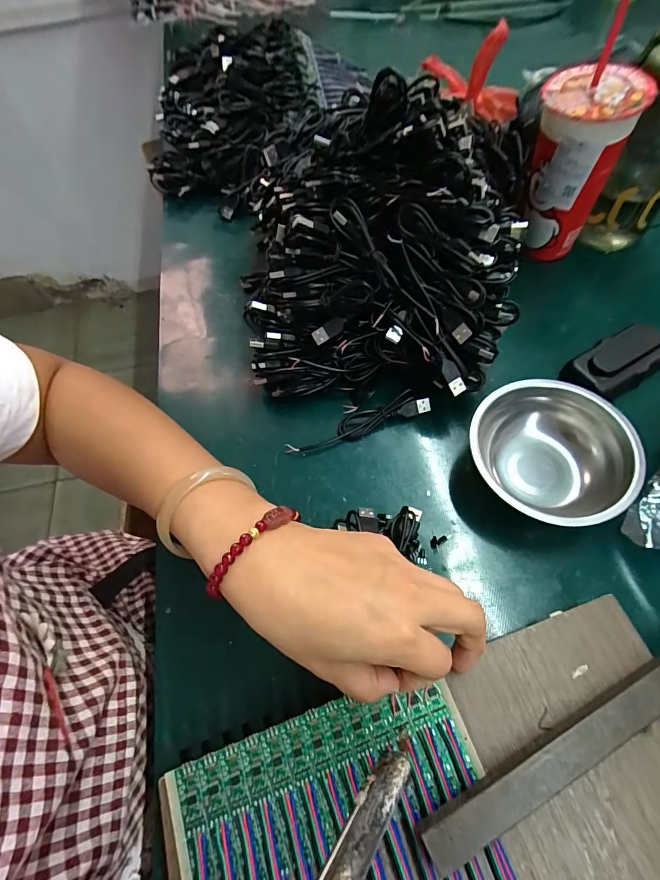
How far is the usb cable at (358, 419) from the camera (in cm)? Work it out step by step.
Edge pixels: (285, 451), (426, 396)
True size ≈ 13.5 cm
Size in pixels = sqrt((426 - 285)^2 + (451 - 396)^2) = 151 px
Focal length ≈ 390 px
Depth = focal length * true size / size in pixels = 390 * 13.5 / 151 = 34.9 cm
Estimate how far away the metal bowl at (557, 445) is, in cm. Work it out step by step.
Edge pixels: (470, 454), (645, 454)
True size ≈ 14.2 cm
Size in pixels = 645 - 470 = 175 px
Depth = focal length * true size / size in pixels = 390 * 14.2 / 175 = 31.6 cm
